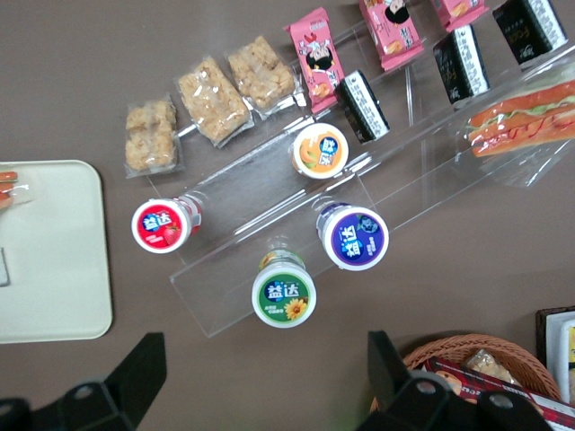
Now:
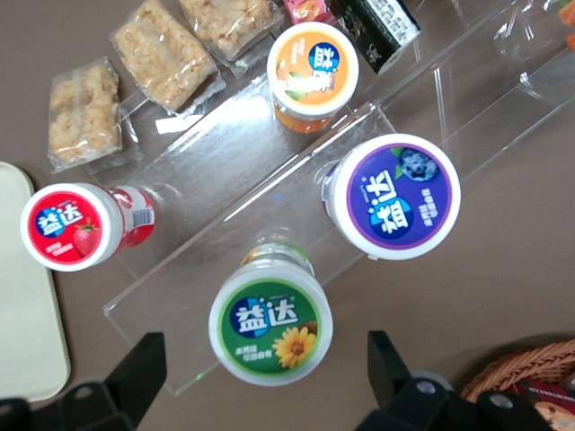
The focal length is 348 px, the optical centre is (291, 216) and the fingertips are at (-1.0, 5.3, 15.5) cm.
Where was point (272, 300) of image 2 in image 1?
[287, 284]
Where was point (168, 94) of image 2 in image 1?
[215, 132]
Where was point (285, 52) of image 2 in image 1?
[306, 140]
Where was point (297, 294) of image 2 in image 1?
[300, 282]
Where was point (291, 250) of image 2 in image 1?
[294, 255]
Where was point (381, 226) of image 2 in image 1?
[346, 253]
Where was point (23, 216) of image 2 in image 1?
[135, 216]
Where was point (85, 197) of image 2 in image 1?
[174, 209]
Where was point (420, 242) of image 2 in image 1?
[365, 263]
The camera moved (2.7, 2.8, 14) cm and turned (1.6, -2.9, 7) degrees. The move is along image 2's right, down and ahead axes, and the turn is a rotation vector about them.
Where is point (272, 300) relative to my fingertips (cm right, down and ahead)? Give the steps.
Match in image 1: (287, 284)
Lens distortion: small
Corrected for the turn = (287, 284) rotated by (-1.6, 2.9, -7) degrees = (314, 293)
Shift in x = 314 - 272 = 42 px
Pixels from centre = 314 - 291 = 23 px
Depth = (focal length · move right - pixels from centre · move ahead) / shift = (348 · 2.7 - 23 · 14) / 42 = (939.6 - 322) / 42 = 617.6 / 42 = 14.7 cm
Right of the camera = (x - centre x) · depth / focal length = (272 - 291) · 14.7 / 348 = -0.8 cm
Down from the camera = (y - centre y) · depth / focal length = (300 - 216) · 14.7 / 348 = 3.5 cm
Offset = (right, down, depth) - fingertips = (-0.8, 3.5, 14.7) - (-1.0, 5.3, 15.5) = (0.2, -1.8, -0.8) cm
Between the fingers? no
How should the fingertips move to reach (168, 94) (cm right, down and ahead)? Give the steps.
Match in image 1: (215, 132)
Lens distortion: small
Corrected for the turn = (215, 132) rotated by (-1.6, 2.9, -7) degrees = (225, 152)
Shift in y = 152 - 94 = 58 px
Pixels from centre = 152 - 216 = -64 px
Depth = (focal length · move down - pixels from centre · move ahead) / shift = (348 · 2.8 - (-64) · 14) / 58 = (974.4 - (-896)) / 58 = 1870.4 / 58 = 32.2 cm
Right of the camera ≈ -11.5 cm
Down from the camera ≈ -11.4 cm
Offset = (right, down, depth) - fingertips = (-11.5, -11.4, 32.2) - (-1.0, 5.3, 15.5) = (-10.5, -16.7, 16.7) cm
Between the fingers? no
